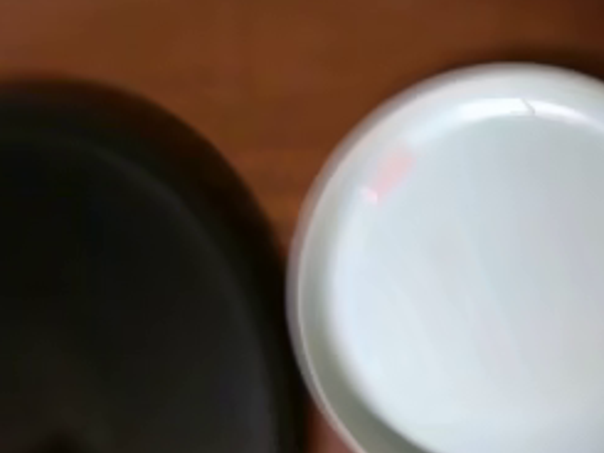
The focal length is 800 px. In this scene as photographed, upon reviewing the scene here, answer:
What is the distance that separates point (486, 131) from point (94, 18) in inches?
9.00

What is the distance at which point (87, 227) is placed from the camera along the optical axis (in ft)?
1.399

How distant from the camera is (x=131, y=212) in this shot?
1.371 ft

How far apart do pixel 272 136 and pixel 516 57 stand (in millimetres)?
126

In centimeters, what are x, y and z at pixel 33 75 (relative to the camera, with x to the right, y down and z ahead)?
(-14.1, -8.3, 45.9)

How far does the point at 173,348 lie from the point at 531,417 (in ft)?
0.559

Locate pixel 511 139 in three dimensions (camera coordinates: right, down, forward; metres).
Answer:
(0.094, -0.039, 0.346)

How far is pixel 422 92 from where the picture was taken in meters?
0.350

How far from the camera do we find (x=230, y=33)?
0.421m

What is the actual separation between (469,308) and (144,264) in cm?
16.2

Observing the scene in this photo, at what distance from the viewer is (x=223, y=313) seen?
0.390 m

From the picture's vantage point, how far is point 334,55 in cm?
39.9

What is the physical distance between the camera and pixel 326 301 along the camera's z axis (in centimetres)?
36.5

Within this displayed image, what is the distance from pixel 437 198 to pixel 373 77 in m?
0.074

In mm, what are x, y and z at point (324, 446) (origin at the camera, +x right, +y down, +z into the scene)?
(12, 99, 368)

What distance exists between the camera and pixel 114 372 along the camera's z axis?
40.7 cm

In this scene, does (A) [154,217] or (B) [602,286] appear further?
(A) [154,217]

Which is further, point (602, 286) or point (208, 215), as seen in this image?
point (208, 215)

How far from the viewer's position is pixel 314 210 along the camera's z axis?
356 mm

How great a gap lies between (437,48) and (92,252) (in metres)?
0.199
